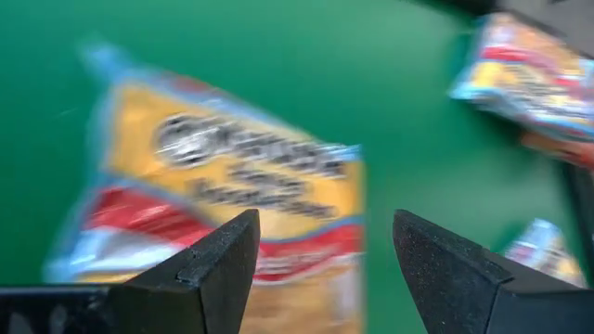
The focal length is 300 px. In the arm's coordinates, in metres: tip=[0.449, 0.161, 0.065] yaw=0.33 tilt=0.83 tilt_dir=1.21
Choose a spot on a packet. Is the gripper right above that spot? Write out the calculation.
Packet: at (232, 176)
Spot straight below the gripper: (256, 230)
Offset right in the picture ≈ -0.015 m
Offset up in the picture ≈ 0.026 m
Picture right, in the arm's axes = (cos(yaw), sin(yaw)) = (cos(0.33), sin(0.33)) = (0.946, 0.324)
Picture up, in the arm's axes = (-sin(yaw), cos(yaw)) = (-0.324, 0.946)
Move = offset right × picture right + offset up × picture up = -0.015 × (0.946, 0.324) + 0.026 × (-0.324, 0.946) = (-0.023, 0.020) m
Target = tip + move = (0.449, 0.161) + (-0.023, 0.020) = (0.426, 0.181) m
Length of the move = √((-0.023)² + 0.020²) = 0.030 m
Lined up (within 0.02 m)? 0.030 ≥ 0.02, so no
